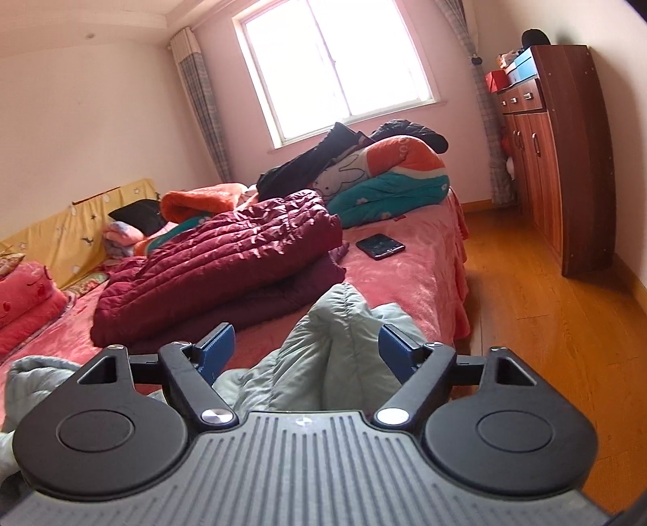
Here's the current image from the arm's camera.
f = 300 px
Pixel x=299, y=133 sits 7.6 ft from the camera.
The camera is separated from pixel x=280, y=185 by 3.1 ft.
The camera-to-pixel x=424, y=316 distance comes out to 1.1 ft.
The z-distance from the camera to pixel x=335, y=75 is 6.6 ft.
